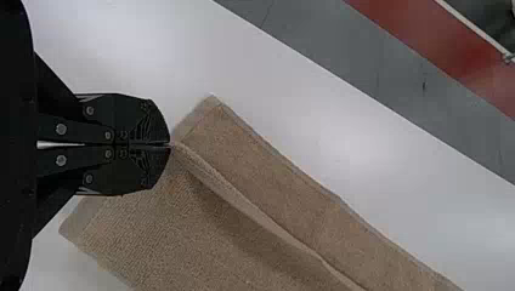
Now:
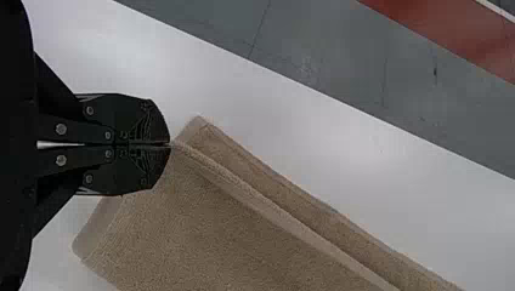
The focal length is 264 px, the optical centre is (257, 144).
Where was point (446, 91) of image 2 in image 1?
[433, 105]
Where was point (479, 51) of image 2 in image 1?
[464, 71]
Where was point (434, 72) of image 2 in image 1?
[422, 85]
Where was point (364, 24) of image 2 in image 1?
[362, 34]
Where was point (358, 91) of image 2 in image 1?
hidden
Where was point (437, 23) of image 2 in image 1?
[429, 41]
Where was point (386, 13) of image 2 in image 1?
[383, 26]
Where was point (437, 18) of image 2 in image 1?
[429, 36]
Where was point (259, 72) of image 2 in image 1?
[277, 47]
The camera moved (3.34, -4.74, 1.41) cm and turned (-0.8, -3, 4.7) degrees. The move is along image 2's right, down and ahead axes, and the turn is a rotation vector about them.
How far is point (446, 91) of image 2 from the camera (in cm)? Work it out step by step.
In image 1: (433, 105)
Lens distortion: small
With the camera's turn undone = (433, 105) rotated by (0.8, 3, -4.7) degrees = (450, 84)
Disparity in y = 84 - 91 = -7 px, too small to triangulate
Depth by eye ≈ 179.7 cm
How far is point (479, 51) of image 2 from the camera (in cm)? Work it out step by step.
In image 1: (464, 71)
Lens distortion: small
With the camera's turn undone = (464, 71) rotated by (0.8, 3, -4.7) degrees = (481, 46)
Disparity in y = 46 - 51 = -5 px, too small to triangulate
Depth by eye ≈ 211.5 cm
